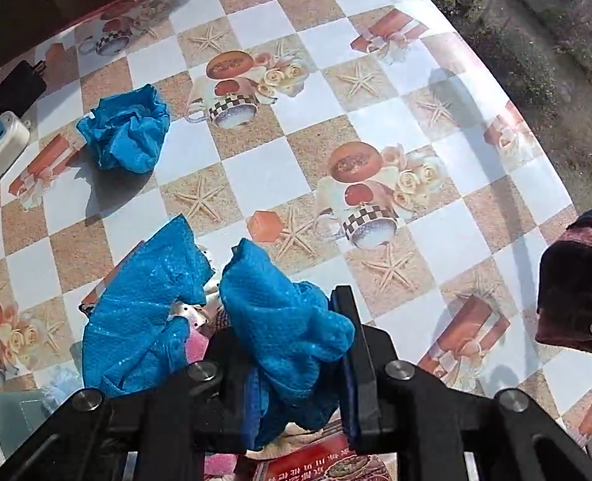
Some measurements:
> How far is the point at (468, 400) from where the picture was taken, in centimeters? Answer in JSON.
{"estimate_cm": 7.5}
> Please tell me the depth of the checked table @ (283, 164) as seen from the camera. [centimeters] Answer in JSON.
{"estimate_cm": 35.1}
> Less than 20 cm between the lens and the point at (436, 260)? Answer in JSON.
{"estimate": false}
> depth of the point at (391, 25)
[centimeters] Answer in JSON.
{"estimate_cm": 39.3}
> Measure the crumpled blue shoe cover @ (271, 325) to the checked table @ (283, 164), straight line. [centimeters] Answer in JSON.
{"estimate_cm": 27.7}
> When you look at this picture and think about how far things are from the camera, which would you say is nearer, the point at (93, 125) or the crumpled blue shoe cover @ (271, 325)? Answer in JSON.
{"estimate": "crumpled blue shoe cover @ (271, 325)"}
